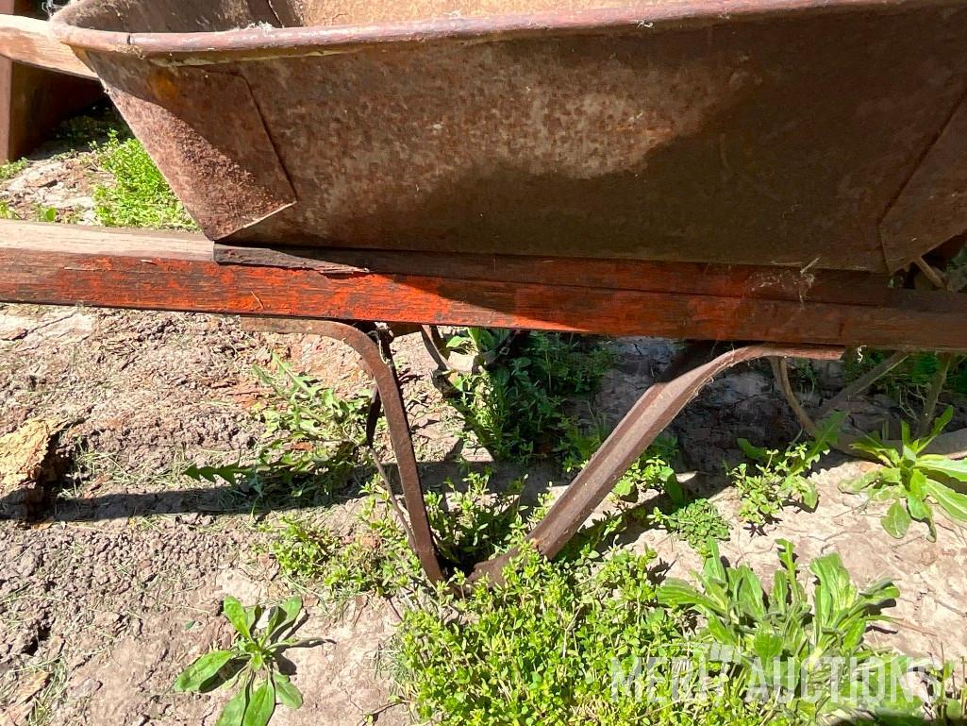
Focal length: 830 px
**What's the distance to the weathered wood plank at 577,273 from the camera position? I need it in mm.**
664 millimetres

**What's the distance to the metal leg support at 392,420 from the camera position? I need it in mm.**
723 millimetres

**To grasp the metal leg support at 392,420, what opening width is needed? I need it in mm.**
37 millimetres

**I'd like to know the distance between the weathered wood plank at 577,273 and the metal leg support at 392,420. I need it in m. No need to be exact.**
0.21 metres

